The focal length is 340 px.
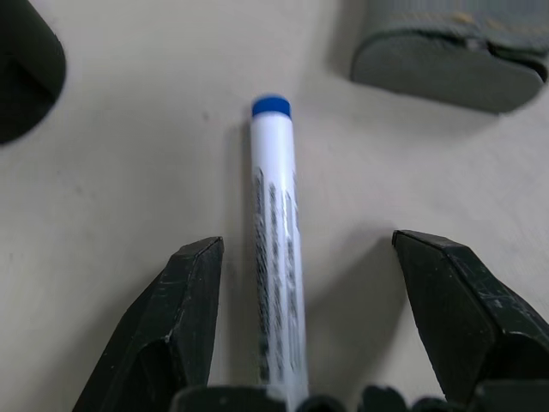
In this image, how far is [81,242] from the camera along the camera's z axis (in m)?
0.112

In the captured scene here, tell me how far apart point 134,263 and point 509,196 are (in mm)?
132

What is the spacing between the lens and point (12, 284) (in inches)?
4.26

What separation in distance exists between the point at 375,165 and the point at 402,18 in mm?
48

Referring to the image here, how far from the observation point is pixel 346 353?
0.337ft

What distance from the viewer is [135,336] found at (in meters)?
0.062

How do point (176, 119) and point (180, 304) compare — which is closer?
point (180, 304)

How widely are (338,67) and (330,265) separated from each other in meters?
0.077

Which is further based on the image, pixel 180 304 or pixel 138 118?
pixel 138 118

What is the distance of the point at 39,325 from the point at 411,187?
0.429 ft

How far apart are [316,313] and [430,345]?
36 mm

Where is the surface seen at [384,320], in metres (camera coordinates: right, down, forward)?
(0.035, 0.035, 0.105)

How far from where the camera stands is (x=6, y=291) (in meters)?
0.108

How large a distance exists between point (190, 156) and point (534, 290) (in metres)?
0.127

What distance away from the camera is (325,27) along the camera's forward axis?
13.5 centimetres

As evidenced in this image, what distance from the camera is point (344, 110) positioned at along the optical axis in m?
0.126

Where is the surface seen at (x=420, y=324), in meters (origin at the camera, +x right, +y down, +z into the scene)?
(0.038, 0.030, 0.086)

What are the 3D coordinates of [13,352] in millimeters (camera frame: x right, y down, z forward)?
(-81, 45, 102)

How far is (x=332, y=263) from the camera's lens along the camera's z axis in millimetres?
111

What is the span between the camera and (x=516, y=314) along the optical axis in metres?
0.062

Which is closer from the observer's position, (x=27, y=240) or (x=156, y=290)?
(x=156, y=290)
